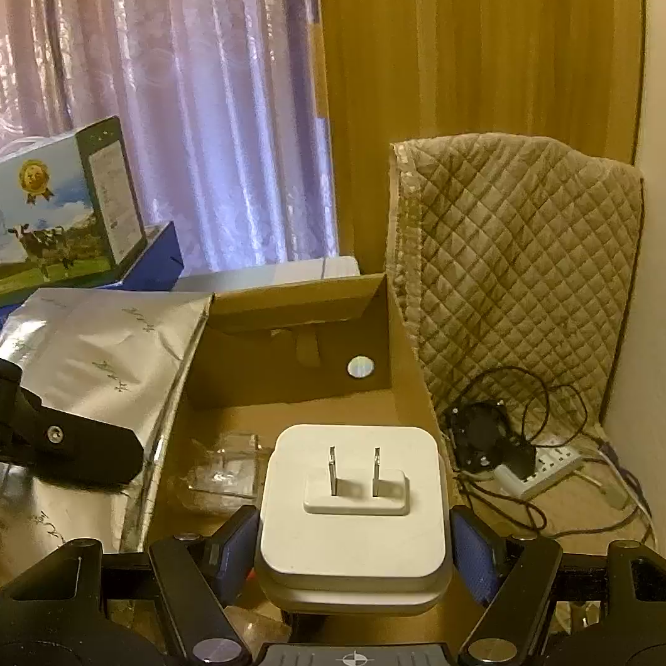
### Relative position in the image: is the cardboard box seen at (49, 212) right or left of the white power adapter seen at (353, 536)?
Left

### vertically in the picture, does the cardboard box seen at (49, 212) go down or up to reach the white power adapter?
Down

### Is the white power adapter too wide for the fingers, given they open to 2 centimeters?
Yes

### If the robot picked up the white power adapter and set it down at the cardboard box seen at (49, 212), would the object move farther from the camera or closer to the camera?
Farther

